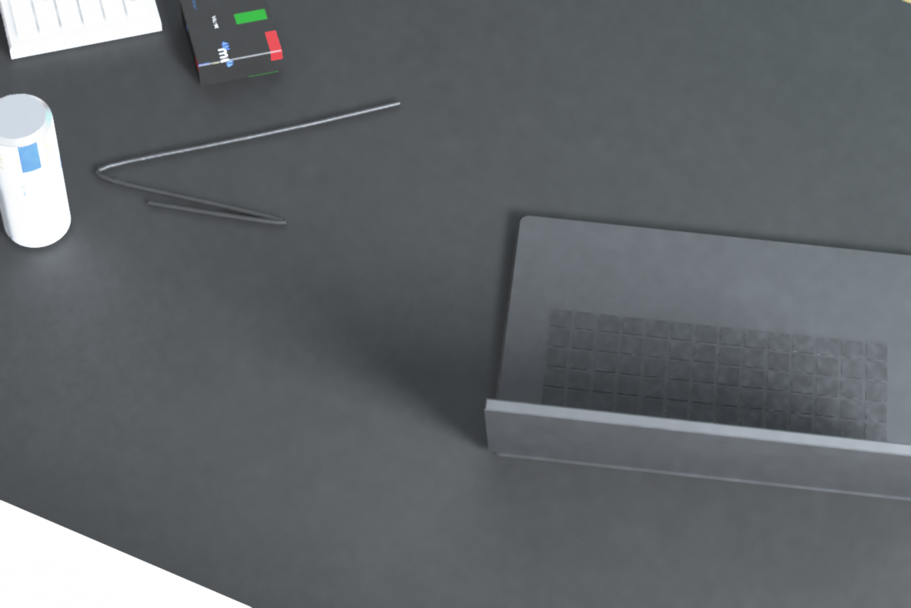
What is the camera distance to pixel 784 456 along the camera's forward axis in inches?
63.88

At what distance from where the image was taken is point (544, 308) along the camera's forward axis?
72.62 inches

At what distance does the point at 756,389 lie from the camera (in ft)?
5.92

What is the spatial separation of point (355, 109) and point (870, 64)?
1.462ft

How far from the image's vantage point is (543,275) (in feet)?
6.12

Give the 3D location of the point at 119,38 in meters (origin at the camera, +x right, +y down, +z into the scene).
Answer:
(-0.289, -0.228, 2.015)

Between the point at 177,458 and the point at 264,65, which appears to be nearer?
the point at 177,458

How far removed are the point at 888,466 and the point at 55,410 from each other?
0.63 m

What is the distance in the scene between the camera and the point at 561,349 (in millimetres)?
1822

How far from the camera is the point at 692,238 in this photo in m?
1.89

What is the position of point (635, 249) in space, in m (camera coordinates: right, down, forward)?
(0.144, -0.044, 1.881)

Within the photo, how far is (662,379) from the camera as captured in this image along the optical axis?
180.8cm

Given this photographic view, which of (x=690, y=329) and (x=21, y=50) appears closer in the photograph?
(x=690, y=329)

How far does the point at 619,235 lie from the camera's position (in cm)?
188.9

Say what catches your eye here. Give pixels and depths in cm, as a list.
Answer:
- laptop (707, 357): 181.9 cm

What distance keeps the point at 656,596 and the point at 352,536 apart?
22.8cm

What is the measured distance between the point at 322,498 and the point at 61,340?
251mm

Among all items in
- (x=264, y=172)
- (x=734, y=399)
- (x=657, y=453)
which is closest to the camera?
(x=657, y=453)
